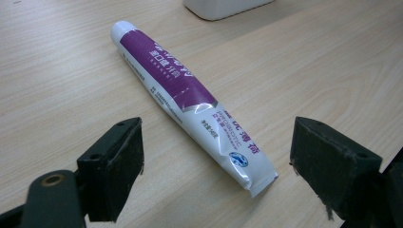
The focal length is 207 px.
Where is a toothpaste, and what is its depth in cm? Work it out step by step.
Pixel: (190, 95)
Endpoints: (175, 120), (206, 90)
Span in pixels = √((206 − 175)² + (120 − 90)²) = 43 px
Actual span ≈ 3.3 cm
Distance = focal length × actual span ÷ span in pixels = 207 × 3.3 ÷ 43 = 15.9 cm
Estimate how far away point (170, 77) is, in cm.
16.6
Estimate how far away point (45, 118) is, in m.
0.162
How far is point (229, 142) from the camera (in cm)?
13.6
